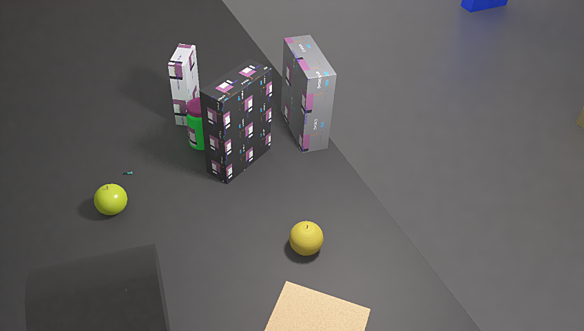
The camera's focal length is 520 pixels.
The picture puts the box near 307,92 at a depth of 1.12 m.
The camera's distance to the point at 439,164 comes out to 2.49 m.
Out of the point at 557,281 and the point at 220,237, closest to the camera is the point at 220,237.
The camera is separated from the point at 171,81 by 1.21 m.
Looking at the point at 293,92 and the point at 482,167, what sits nearer the lens is the point at 293,92.
The point at 209,225 lies at roughly 1.07 m from the camera.
